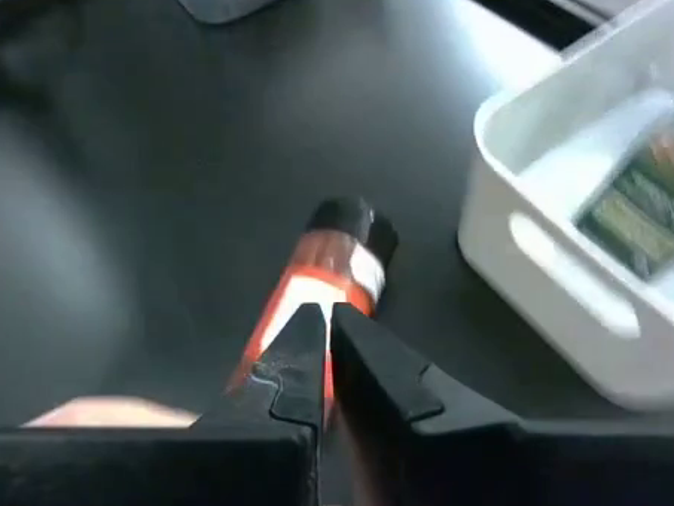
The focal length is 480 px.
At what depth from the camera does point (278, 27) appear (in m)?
0.362

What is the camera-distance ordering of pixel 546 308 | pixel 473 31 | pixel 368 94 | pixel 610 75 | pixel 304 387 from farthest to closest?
pixel 473 31 > pixel 368 94 > pixel 610 75 > pixel 546 308 > pixel 304 387

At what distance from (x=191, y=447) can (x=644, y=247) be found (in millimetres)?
232

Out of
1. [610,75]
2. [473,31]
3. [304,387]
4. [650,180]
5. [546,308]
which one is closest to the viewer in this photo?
[304,387]

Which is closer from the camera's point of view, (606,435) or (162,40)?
(606,435)

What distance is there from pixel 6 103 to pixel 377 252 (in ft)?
0.978

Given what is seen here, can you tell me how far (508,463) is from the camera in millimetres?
40

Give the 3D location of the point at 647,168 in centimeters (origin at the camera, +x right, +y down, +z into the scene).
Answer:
(12.0, -3.3, 19.9)

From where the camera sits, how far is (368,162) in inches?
11.71

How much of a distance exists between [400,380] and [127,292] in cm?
22.1

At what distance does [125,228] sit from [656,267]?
268mm

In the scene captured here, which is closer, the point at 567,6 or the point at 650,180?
the point at 650,180

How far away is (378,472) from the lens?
73 millimetres

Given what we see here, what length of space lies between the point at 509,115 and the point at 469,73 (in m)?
0.132

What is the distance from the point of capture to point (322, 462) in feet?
0.706

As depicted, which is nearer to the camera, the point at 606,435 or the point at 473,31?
the point at 606,435

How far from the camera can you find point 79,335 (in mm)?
243

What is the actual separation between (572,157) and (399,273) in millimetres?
128

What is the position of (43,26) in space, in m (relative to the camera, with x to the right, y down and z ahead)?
(-0.242, -0.188, 0.371)

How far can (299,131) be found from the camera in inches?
12.22

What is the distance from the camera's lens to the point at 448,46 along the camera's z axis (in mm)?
347

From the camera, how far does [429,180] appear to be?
29.1 centimetres

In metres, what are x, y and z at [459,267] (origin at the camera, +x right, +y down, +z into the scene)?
(0.063, 0.007, 0.263)
